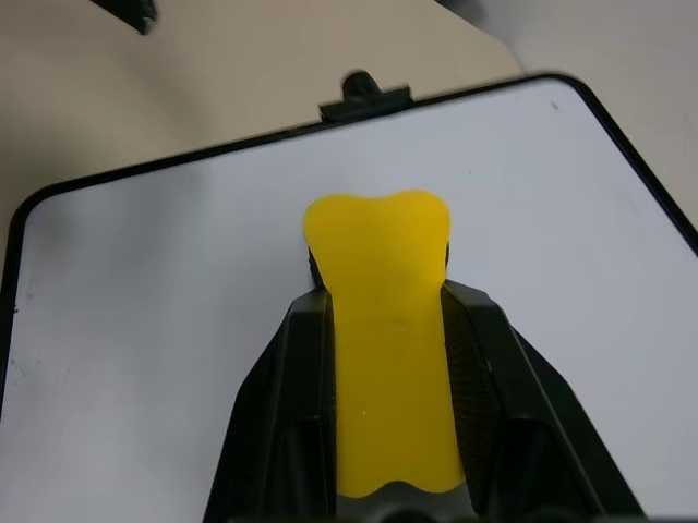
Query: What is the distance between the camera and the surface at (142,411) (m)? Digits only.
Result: 0.096
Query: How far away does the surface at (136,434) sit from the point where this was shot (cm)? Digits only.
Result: 9.4
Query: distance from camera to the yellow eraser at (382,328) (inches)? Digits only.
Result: 3.7
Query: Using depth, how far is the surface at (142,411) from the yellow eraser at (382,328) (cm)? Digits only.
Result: 5.7
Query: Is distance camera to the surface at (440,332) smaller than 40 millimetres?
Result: no
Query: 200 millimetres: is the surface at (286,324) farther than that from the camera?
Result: no
